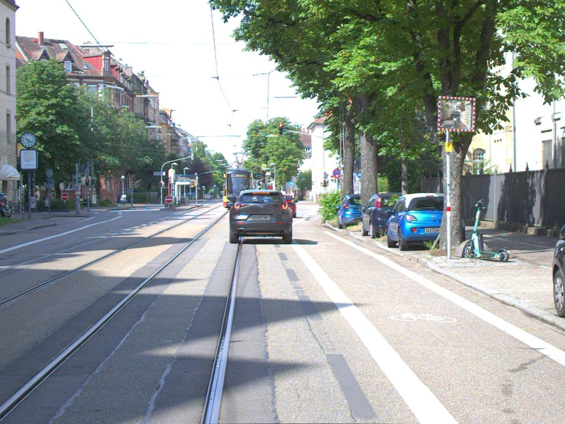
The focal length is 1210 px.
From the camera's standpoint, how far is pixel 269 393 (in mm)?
9279

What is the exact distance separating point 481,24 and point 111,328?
59.1 feet

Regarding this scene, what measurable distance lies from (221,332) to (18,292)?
6.16 m

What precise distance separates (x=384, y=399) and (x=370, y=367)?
1.67 metres

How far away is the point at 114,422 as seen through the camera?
807cm

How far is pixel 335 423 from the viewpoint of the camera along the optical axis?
8128mm

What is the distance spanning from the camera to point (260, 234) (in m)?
33.9

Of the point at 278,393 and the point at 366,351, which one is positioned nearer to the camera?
the point at 278,393

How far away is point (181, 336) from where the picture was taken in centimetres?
1267

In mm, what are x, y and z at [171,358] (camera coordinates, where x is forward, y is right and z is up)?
(11108, -1018, -1331)

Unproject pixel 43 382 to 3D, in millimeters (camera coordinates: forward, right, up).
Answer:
(9889, -1950, -1383)

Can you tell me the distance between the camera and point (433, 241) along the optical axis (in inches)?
1236

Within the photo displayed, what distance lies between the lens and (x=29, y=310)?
15462 millimetres

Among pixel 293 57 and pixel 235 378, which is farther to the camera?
pixel 293 57

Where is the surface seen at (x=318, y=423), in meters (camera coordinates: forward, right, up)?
(8.09, 0.24, -1.40)

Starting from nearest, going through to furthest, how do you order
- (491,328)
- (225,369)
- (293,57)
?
(225,369), (491,328), (293,57)

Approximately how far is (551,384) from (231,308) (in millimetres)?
6215

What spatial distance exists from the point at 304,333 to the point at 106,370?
10.4 ft

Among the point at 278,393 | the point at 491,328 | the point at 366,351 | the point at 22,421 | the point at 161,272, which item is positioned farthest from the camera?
the point at 161,272

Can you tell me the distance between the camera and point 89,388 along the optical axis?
9.44 m

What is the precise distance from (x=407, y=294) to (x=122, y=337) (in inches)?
265

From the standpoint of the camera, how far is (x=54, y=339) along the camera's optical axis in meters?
12.6

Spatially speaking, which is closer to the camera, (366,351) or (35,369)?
(35,369)
